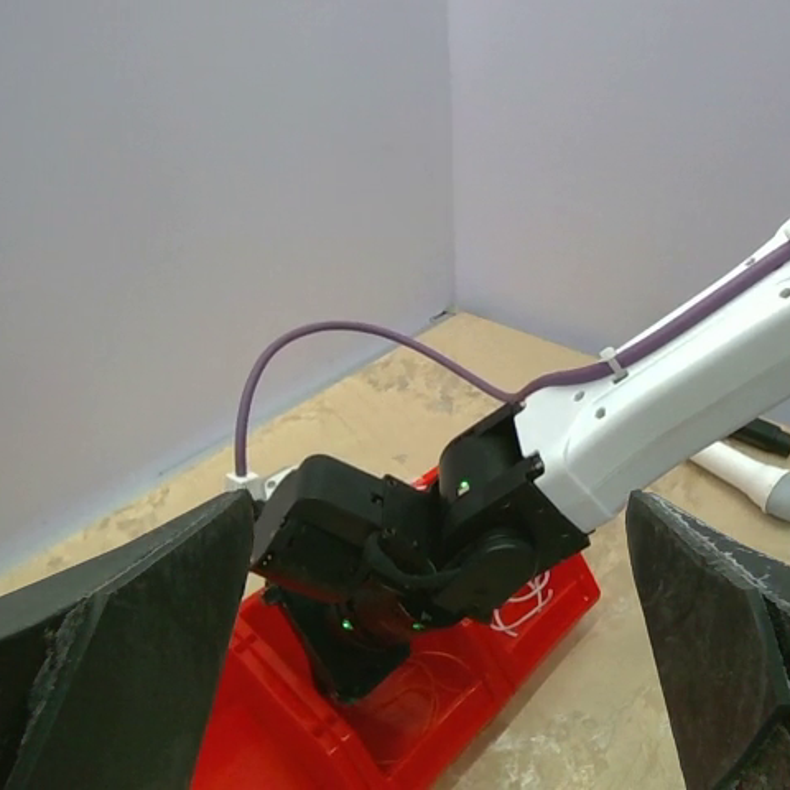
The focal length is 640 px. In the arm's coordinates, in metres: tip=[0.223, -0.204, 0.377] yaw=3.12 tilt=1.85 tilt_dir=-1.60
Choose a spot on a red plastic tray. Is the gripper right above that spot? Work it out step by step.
Red plastic tray: at (277, 736)
Going straight down, the gripper lands: below the picture
Offset right in the picture ≈ -0.132 m
Offset up in the picture ≈ 0.140 m
Picture right, in the arm's axes = (cos(yaw), sin(yaw)) = (cos(3.12), sin(3.12)) = (-1.000, 0.022)
Picture up, in the arm's axes = (-sin(yaw), cos(yaw)) = (-0.022, -1.000)
Move = offset right * picture right + offset up * picture up = -0.132 * (-1.000, 0.022) + 0.140 * (-0.022, -1.000) = (0.129, -0.143) m
Target = tip + move = (0.223, -0.204) + (0.129, -0.143) = (0.352, -0.347) m
Length of the move = sqrt(0.129^2 + (-0.143)^2) = 0.193 m
Lined up (within 0.02 m)? 0.193 >= 0.02, so no
